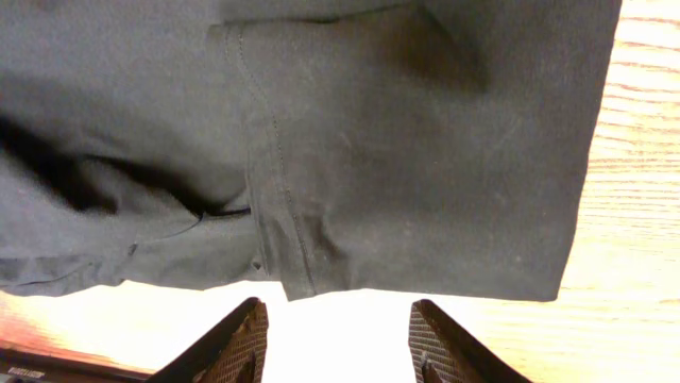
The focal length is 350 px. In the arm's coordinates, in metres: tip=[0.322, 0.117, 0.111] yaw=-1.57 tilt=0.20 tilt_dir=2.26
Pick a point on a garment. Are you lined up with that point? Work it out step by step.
Garment: pixel (326, 147)
Where the gripper would land: (370, 144)
Gap right in the image: about -0.026 m
Gap up in the image: about -0.005 m
Image right, in the arm's axes = (cos(yaw), sin(yaw)) = (cos(-1.57), sin(-1.57)) = (0.001, -1.000)
Image up, in the arm's axes = (-sin(yaw), cos(yaw)) = (1.000, 0.001)
Move = gap right * image right + gap up * image up = -0.026 * (0.001, -1.000) + (-0.005) * (1.000, 0.001) = (-0.005, 0.026) m
Target = tip + move = (0.322, 0.117) + (-0.005, 0.026) = (0.317, 0.143) m
Distance to move = sqrt((-0.005)^2 + 0.026^2) = 0.026 m
Lined up (within 0.02 m)? 0.026 >= 0.02, so no
